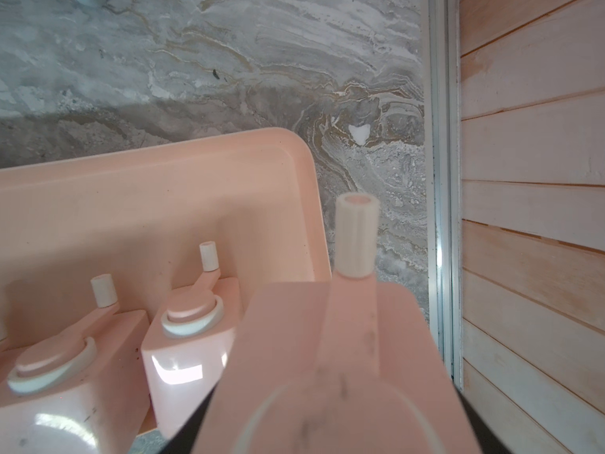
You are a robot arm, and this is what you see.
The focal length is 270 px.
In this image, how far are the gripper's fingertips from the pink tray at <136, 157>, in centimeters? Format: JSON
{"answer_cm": 17.9}

